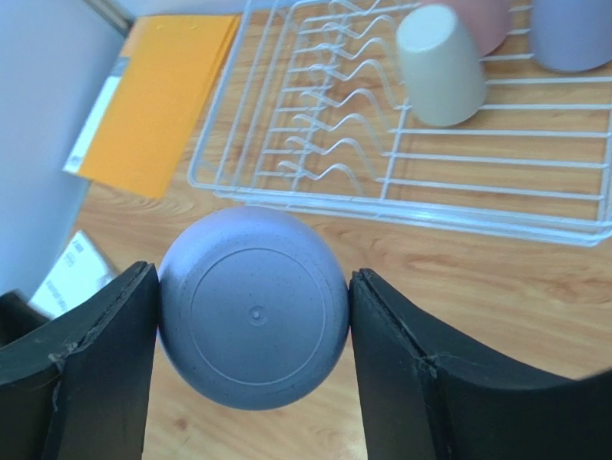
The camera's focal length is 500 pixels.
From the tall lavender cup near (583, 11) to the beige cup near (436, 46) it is 0.121 meters.
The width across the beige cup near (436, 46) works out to 0.069 meters.
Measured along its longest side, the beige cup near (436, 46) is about 0.120 meters.
